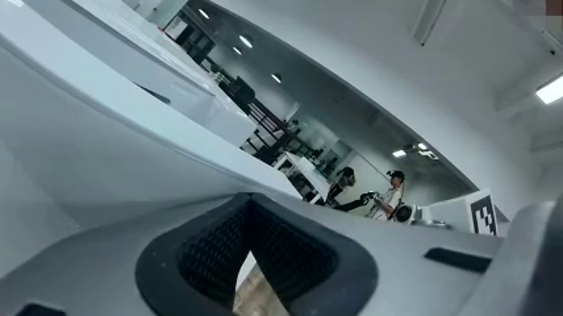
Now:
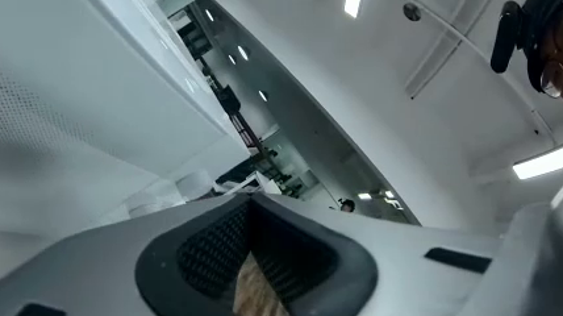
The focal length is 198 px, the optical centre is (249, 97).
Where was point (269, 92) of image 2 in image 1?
[281, 73]
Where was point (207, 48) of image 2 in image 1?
[210, 46]
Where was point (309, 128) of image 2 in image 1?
[329, 98]
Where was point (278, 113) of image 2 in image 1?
[295, 92]
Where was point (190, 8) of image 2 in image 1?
[183, 12]
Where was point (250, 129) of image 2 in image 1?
[272, 114]
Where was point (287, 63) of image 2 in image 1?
[291, 41]
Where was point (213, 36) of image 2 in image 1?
[213, 33]
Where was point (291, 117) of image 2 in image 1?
[309, 93]
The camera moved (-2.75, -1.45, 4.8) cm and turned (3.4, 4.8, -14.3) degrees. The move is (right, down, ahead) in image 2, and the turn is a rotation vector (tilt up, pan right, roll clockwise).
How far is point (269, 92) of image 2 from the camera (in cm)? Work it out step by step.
Match in image 1: (281, 73)
Lens distortion: small
Without the rotation = (281, 73) rotated by (-3.4, -4.8, 14.3) degrees = (268, 91)
Shift in x = 268 - 269 = -1 px, too small to triangulate
Depth: about 482.0 cm
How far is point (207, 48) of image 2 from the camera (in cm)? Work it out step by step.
Match in image 1: (210, 46)
Lens distortion: small
Without the rotation = (210, 46) rotated by (-3.4, -4.8, 14.3) degrees = (206, 47)
Shift in x = 206 - 207 = -1 px, too small to triangulate
Depth: about 515.4 cm
